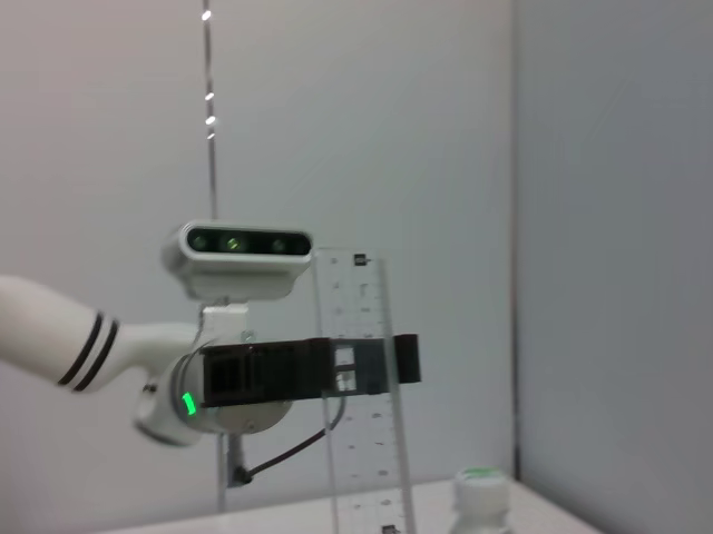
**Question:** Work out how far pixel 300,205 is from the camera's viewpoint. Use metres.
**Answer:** 0.841

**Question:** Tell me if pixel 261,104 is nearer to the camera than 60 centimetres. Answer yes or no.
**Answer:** no

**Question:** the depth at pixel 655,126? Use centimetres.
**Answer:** 66.7

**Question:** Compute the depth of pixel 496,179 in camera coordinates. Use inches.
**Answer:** 36.2

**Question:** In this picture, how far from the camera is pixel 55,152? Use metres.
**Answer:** 0.753

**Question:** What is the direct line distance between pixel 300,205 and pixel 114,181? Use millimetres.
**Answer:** 216

